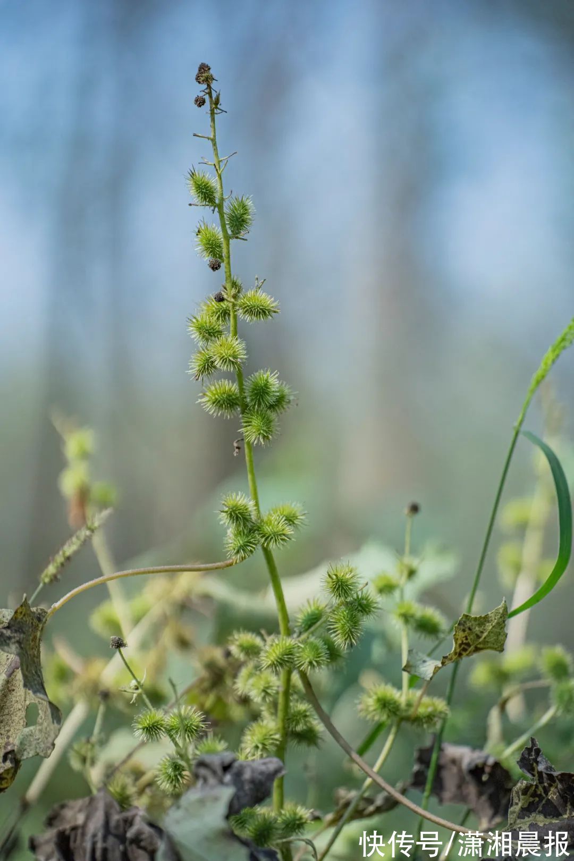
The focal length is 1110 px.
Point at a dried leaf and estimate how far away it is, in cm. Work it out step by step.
Pixel: (465, 641)
Edges: (405, 672), (508, 615)
Apparent span = sqrt((508 - 405)**2 + (672 - 615)**2) = 118 px
Real span ~ 4.2 cm
Depth = focal length * real span / apparent span = 1110 * 4.2 / 118 = 39.5 cm
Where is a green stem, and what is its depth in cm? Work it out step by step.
Pixel: (248, 457)
Edges: (212, 95), (290, 855)
Apparent span = sqrt((290 - 212)**2 + (855 - 95)**2) = 764 px
Real span ~ 28.4 cm
Depth = focal length * real span / apparent span = 1110 * 28.4 / 764 = 41.3 cm
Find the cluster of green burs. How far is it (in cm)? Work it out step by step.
Pixel: (273, 534)
Edges: (201, 70), (303, 829)
Apparent span = sqrt((303 - 201)**2 + (829 - 70)**2) = 766 px
Real span ~ 28.1 cm
Depth = focal length * real span / apparent span = 1110 * 28.1 / 766 = 40.7 cm
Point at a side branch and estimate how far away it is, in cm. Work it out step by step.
Pixel: (138, 573)
Edges: (52, 604), (233, 559)
Apparent span = sqrt((233 - 52)**2 + (604 - 559)**2) = 187 px
Real span ~ 6.7 cm
Depth = focal length * real span / apparent span = 1110 * 6.7 / 187 = 39.8 cm
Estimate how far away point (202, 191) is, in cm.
40.2
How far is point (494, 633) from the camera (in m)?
0.394
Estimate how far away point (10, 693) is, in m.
0.385
